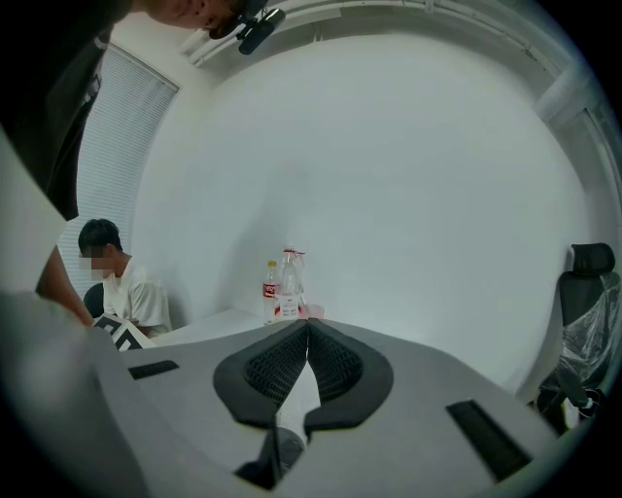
more remote of the point at [329, 281] and the point at [271, 112]: The point at [271, 112]
the point at [434, 326] z-depth: 0.366 m
the point at [209, 154] to the point at [268, 153] straight line: 0.453 m
the point at [268, 153] depth value: 0.552 m
Euclidean distance the point at [434, 326] to the point at [203, 126]: 1.658 m
distance from camera to the point at [203, 126]: 0.730 m
deeper object, the point at [209, 154] vs the point at [279, 219]: The point at [209, 154]
